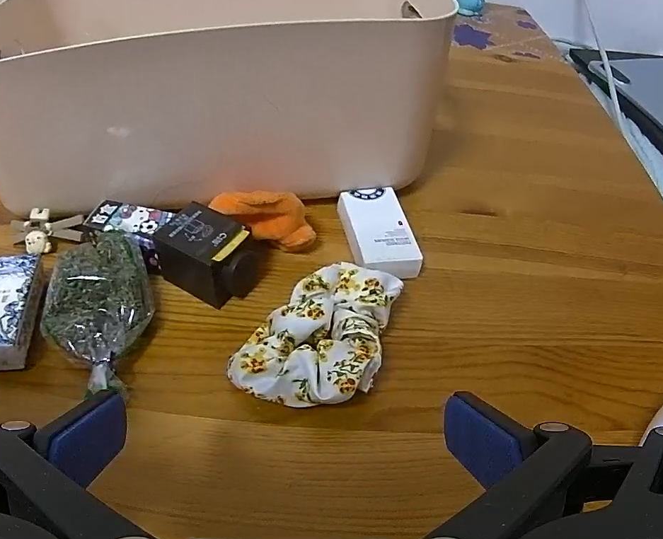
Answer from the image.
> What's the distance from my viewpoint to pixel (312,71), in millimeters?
240
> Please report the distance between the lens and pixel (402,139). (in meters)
0.283
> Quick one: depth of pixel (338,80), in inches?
9.7
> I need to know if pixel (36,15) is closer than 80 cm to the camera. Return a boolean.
true
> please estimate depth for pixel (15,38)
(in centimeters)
31.6
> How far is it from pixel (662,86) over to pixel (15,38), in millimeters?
726
